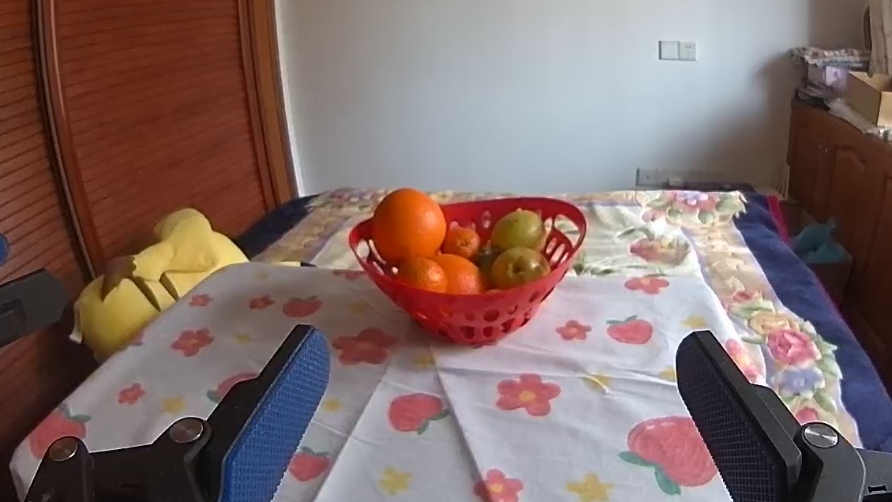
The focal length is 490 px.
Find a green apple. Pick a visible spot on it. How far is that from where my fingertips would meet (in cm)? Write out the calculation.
Where the fingertips would meet: pixel (506, 331), depth ≈ 12.9 cm
Green apple: pixel (517, 264), depth ≈ 46.1 cm
Forward = object depth - fingertip depth = 46.1 - 12.9 = 33.2 cm
Right of the fingertips ≈ 1.3 cm
Down from the fingertips ≈ 2.7 cm
Straight-line distance = √(forward² + right² + down²) = √(33.2² + 1.3² + 2.7²) = 33.3 cm
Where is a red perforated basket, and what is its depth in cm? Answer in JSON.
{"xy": [486, 317], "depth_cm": 42.6}
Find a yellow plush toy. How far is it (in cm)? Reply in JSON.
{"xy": [118, 303], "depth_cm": 58.7}
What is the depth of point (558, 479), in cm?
30.5
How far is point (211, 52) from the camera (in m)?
1.103
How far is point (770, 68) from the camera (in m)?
1.940
